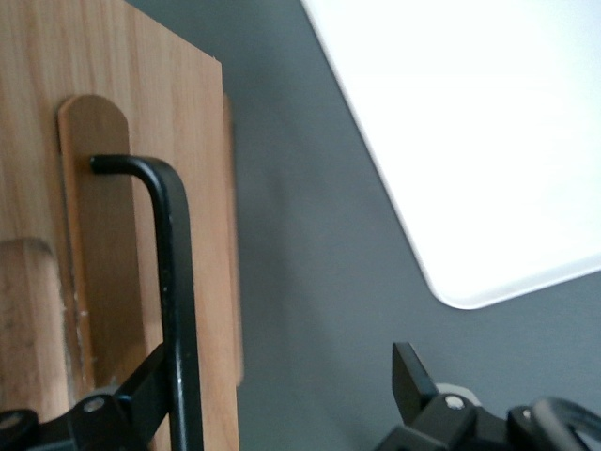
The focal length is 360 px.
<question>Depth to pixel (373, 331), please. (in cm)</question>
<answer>approximately 40.9 cm</answer>
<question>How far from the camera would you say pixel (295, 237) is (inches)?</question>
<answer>approximately 16.4 in</answer>
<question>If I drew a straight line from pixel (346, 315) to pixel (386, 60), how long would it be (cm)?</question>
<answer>approximately 27.5 cm</answer>
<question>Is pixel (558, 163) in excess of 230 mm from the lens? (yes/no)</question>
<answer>yes</answer>
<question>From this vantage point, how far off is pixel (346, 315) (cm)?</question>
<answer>approximately 41.5 cm</answer>
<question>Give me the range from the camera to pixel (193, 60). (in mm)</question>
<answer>approximately 212 mm</answer>
